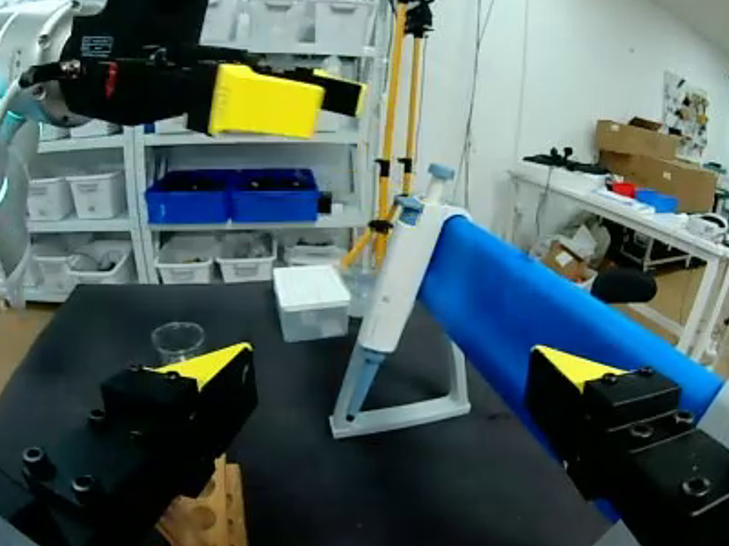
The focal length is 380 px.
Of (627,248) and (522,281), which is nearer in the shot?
(522,281)

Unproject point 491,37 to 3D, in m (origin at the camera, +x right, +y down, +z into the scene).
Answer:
(0.864, -1.609, 2.182)

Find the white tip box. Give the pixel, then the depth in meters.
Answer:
(310, 301), 0.556 meters

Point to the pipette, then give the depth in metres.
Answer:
(392, 281), 0.268 metres

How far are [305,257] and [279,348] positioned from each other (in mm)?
1523

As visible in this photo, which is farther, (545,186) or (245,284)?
(545,186)

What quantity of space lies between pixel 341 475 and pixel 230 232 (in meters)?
1.938

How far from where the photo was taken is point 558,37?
2.279 meters

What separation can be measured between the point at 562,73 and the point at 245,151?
242.6 centimetres

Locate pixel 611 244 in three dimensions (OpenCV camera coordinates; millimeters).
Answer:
(2021, -171, 2693)

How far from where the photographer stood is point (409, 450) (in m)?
0.387

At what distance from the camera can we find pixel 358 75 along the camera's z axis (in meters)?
1.987

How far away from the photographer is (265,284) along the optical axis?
2.386ft

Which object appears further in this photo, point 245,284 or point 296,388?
point 245,284

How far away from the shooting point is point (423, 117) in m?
2.309

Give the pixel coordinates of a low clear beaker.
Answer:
(175, 335)

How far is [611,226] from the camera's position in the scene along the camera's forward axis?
2689 millimetres

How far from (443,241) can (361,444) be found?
10.12 inches

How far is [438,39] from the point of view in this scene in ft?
6.911

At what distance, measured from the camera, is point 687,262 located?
267.1 centimetres
